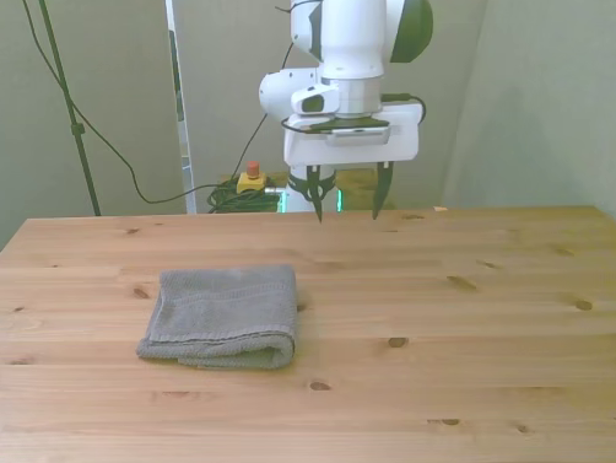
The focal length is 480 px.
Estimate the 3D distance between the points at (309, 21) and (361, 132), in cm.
17.2
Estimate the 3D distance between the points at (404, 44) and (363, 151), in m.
0.161
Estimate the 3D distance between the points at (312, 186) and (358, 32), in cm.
22.4
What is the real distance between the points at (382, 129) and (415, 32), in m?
0.141
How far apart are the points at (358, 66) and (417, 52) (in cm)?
13.8
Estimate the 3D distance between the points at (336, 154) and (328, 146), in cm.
1.7
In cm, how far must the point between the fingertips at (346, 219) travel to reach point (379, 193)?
6.7
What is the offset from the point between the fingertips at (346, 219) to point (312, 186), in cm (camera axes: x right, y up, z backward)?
-6.0, 4.9, 3.4
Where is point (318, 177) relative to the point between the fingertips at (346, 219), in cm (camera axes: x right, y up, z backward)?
-5.2, 6.1, 4.1
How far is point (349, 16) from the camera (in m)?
0.606
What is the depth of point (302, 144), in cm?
70.7
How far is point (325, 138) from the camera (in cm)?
70.4
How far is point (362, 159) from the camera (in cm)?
71.3
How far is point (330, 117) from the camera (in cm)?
68.5
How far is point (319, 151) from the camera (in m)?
0.711
